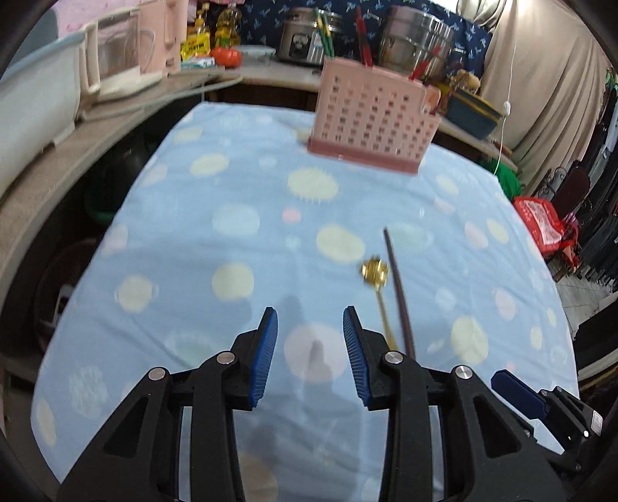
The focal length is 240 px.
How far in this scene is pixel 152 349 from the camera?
0.134m

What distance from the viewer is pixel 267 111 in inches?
16.38

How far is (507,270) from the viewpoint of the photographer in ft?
0.820

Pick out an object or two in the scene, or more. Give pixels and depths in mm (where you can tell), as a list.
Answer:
- rice cooker (303,43)
- blender (116,62)
- steel steamer pot (417,43)
- red bag (539,228)
- counter (270,75): 536 mm
- pink perforated utensil holder (373,120): 282 mm

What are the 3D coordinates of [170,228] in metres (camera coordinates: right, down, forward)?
(-0.136, -0.022, 0.203)

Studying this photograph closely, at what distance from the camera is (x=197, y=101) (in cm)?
51.0

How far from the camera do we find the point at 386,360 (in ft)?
0.244

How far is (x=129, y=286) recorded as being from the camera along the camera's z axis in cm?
15.9

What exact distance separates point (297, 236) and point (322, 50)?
33.27 inches

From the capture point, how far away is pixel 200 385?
61mm

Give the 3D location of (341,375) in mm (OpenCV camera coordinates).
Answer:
(22, 89, 150)

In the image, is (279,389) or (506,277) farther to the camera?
(506,277)

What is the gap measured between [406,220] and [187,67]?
705mm

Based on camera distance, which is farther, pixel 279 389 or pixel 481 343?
pixel 481 343

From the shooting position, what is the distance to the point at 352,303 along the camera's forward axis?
189 mm

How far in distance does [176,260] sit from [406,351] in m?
0.208

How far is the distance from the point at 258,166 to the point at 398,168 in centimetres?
21.2

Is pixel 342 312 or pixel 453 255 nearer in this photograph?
pixel 342 312
